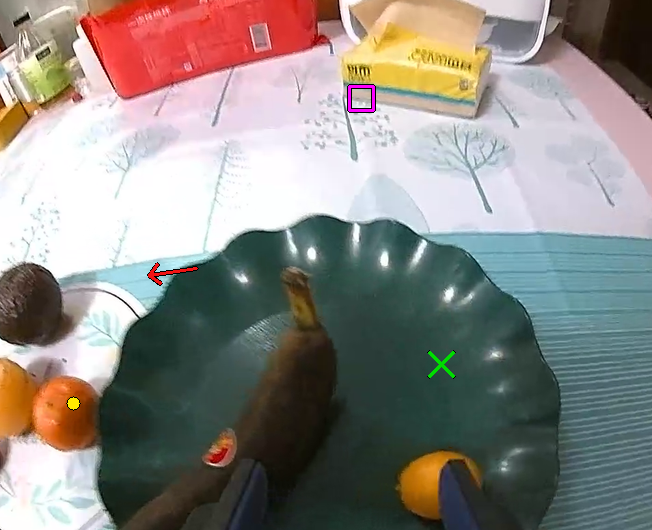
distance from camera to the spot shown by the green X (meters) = 0.207
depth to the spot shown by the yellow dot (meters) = 0.196
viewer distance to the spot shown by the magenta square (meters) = 0.403
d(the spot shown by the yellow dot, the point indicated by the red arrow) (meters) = 0.114
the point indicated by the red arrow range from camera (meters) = 0.287
